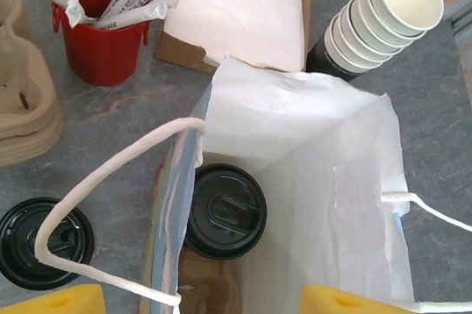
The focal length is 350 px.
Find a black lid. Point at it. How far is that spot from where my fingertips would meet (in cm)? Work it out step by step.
Where the fingertips would meet: pixel (201, 301), depth ≈ 9.4 cm
Black lid: pixel (229, 208), depth ≈ 31.3 cm
Forward = object depth − fingertip depth = 31.3 − 9.4 = 21.9 cm
Right of the fingertips ≈ 2.8 cm
Down from the fingertips ≈ -0.3 cm
Straight-line distance = √(forward² + right² + down²) = √(21.9² + 2.8² + (-0.3)²) = 22.1 cm
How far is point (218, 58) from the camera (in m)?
0.466
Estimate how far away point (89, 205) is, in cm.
41.1
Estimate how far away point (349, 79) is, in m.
0.483
